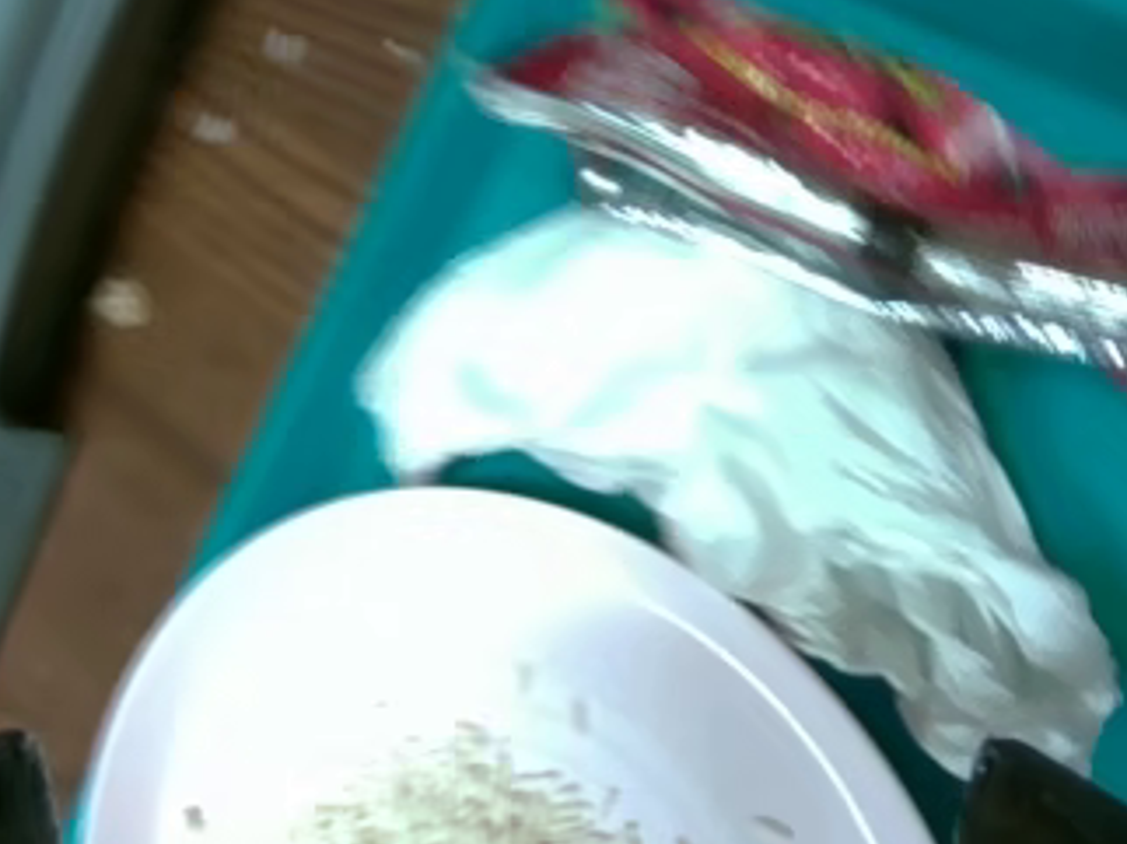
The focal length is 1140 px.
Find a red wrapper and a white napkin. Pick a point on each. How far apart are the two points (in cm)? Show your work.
Red wrapper: pixel (866, 120), depth ≈ 17.6 cm
White napkin: pixel (600, 351), depth ≈ 19.1 cm
Gap in the image plane ≈ 5.4 cm
Depth gap = 19.1 - 17.6 = 1.5 cm
Total distance = √(gap in the image plane² + depth gap²) = √(5.4² + 1.5²) = 5.6 cm
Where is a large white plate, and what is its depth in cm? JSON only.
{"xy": [351, 642], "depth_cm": 22.9}
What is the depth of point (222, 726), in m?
0.242
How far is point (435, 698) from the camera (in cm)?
22.4
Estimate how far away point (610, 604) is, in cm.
19.8
